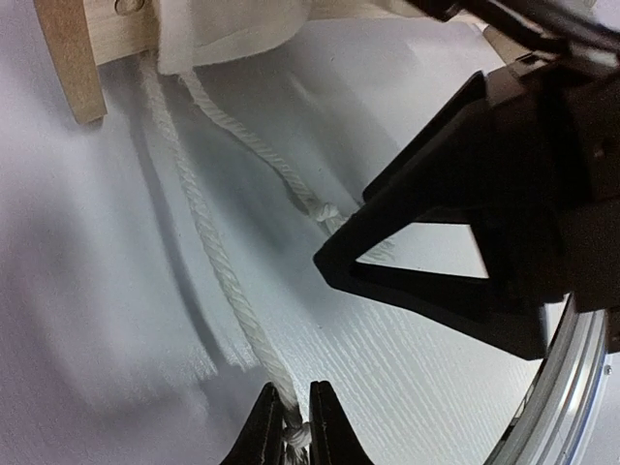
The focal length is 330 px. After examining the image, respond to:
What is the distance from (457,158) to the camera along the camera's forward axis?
0.200 feet

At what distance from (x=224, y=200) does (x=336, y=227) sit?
0.052 metres

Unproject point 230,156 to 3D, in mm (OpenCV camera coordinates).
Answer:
(-31, -30, 139)

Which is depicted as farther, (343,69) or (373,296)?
(343,69)

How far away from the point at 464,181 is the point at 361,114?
13.2 centimetres

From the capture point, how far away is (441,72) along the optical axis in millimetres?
250

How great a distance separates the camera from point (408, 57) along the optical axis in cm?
23.4

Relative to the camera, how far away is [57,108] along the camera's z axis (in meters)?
0.112

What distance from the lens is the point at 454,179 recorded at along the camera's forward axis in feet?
0.209

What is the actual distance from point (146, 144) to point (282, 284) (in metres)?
0.081

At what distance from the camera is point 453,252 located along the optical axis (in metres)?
0.177

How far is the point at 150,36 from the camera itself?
10.0cm

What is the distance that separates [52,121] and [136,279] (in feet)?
0.262

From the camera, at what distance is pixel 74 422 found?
80 mm

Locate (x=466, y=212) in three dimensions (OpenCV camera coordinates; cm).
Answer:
(4.1, -0.3, 7.4)

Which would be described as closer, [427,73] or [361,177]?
[361,177]

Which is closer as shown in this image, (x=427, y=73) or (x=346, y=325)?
(x=346, y=325)
